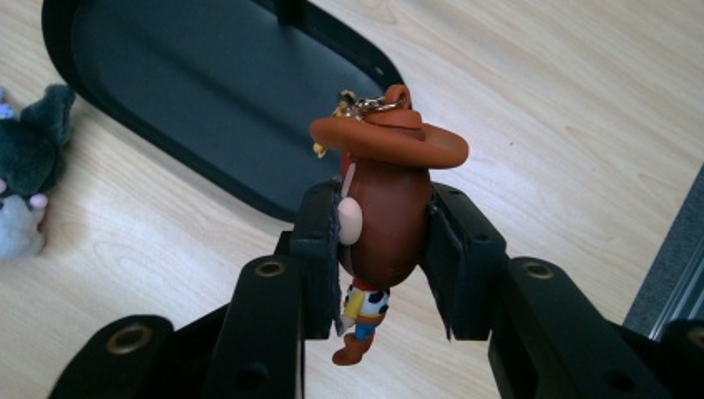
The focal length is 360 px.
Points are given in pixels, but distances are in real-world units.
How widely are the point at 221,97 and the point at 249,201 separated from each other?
0.293ft

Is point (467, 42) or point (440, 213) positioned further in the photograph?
point (467, 42)

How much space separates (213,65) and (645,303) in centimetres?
133.3

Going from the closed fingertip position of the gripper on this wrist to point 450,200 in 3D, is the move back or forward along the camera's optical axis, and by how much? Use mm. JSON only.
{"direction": "back", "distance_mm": 19}

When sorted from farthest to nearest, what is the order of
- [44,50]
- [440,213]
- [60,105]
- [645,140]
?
1. [645,140]
2. [44,50]
3. [60,105]
4. [440,213]

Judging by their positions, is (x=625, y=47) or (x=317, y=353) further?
(x=625, y=47)

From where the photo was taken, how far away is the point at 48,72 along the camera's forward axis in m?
0.289

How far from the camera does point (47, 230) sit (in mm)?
280

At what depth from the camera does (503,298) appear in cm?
7.1

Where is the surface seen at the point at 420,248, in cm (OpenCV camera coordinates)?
(1.9, 1.3, 9.7)

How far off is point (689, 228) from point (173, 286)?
142.4 cm

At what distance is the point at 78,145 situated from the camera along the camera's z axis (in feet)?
0.939

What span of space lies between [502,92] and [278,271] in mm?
297

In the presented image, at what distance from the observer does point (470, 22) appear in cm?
31.2

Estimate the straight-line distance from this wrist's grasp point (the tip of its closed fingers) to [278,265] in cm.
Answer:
4.7

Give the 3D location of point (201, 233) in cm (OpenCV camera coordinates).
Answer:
(-11.9, 2.7, 28.6)

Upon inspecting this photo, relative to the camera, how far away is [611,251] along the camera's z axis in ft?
0.997

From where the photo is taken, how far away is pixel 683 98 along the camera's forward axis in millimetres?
318

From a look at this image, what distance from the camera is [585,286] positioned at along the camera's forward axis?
30.0 centimetres

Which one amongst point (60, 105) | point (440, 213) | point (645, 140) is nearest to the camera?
point (440, 213)

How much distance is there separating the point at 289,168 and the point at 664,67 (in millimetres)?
342

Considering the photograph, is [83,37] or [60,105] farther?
[83,37]

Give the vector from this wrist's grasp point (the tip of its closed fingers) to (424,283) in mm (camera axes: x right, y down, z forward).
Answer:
(50, 62, 180)

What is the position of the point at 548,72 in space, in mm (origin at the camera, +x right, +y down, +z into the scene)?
(172, -110, 312)

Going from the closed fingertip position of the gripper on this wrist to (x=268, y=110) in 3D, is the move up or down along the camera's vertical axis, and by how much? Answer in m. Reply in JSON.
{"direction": "up", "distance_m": 0.079}

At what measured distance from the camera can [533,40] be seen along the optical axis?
31.4cm

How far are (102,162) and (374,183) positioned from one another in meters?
0.285
